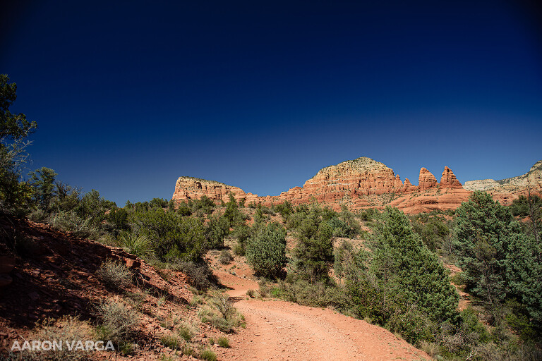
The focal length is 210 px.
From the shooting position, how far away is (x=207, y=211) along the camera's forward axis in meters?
55.6

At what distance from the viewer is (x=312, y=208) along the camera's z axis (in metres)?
22.8

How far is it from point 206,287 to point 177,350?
31.5 ft

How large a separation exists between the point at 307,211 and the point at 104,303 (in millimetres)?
39060

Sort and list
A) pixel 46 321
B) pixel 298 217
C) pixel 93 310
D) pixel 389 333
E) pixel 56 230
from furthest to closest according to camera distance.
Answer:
pixel 298 217 → pixel 389 333 → pixel 56 230 → pixel 93 310 → pixel 46 321

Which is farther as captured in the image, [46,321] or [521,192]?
[521,192]

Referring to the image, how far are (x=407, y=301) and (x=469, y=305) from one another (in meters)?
9.91

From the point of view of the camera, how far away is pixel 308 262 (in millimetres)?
18750

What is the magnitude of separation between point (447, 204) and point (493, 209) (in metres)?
60.9

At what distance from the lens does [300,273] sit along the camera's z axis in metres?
18.8

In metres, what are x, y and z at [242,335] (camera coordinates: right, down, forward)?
(-1.07, 5.79, 8.02)

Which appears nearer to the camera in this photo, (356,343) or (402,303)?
(356,343)

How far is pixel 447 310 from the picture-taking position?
528 inches

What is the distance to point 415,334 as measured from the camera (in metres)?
9.78

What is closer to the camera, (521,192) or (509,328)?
(509,328)

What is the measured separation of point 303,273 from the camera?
18609 millimetres

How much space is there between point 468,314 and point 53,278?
73.3ft

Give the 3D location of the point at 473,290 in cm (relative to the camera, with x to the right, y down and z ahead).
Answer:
(1599, 865, 1689)

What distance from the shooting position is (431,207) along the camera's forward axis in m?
67.3

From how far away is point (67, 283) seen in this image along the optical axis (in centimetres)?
536

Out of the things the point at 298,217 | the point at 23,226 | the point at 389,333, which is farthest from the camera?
the point at 298,217

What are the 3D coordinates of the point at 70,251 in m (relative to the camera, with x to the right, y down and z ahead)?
(-6.16, 2.18, 6.60)

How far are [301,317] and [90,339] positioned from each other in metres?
9.14
